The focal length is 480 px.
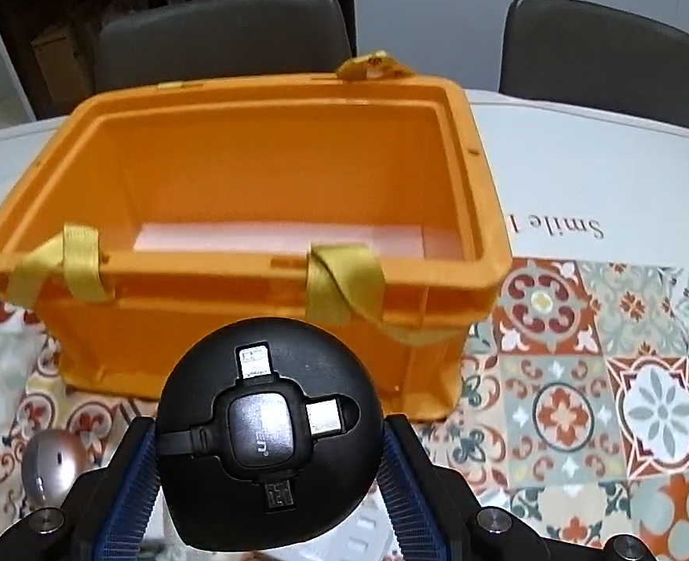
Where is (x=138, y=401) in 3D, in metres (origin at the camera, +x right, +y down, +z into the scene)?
(-0.149, 0.088, 0.324)

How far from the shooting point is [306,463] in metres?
0.099

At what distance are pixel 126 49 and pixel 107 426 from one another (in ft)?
1.842

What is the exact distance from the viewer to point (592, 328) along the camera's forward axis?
36.3 cm

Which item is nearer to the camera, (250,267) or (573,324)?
(250,267)

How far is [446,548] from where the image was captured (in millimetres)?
69

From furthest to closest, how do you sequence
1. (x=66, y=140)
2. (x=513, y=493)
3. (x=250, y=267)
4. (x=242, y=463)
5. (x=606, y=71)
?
1. (x=606, y=71)
2. (x=66, y=140)
3. (x=513, y=493)
4. (x=250, y=267)
5. (x=242, y=463)

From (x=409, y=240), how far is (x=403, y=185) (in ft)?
0.160

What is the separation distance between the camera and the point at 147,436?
0.319 feet

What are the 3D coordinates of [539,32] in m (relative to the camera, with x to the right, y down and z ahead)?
(0.277, -0.335, 0.562)

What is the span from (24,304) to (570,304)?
1.316ft

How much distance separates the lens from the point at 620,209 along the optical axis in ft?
1.511

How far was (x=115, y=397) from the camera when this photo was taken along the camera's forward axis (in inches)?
12.77

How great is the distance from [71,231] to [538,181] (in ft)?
1.464

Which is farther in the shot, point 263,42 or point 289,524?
point 263,42

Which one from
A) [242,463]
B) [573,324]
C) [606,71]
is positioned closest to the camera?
[242,463]

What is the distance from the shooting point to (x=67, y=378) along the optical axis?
315 mm

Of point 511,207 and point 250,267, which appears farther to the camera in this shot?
point 511,207

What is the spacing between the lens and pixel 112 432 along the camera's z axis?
12.07 inches

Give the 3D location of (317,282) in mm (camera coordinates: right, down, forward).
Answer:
(-11, 1, 202)

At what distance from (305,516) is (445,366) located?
218mm

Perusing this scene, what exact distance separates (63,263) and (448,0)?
0.927 m

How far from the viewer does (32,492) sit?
0.808 ft
